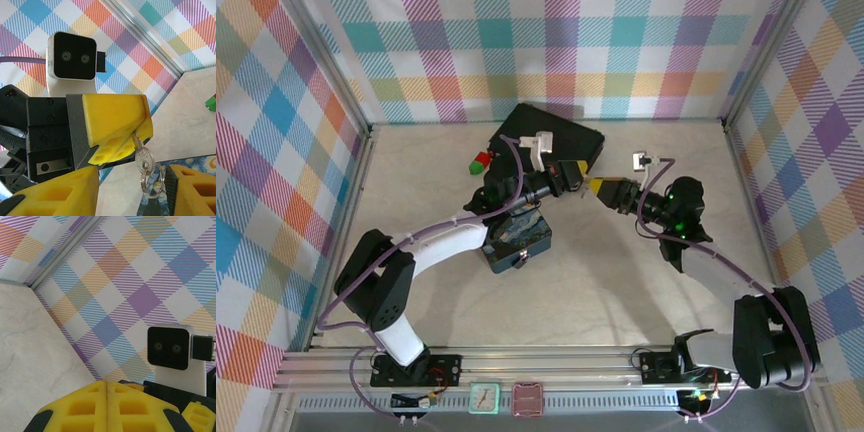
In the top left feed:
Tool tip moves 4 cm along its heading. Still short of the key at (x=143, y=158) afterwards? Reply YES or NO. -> NO
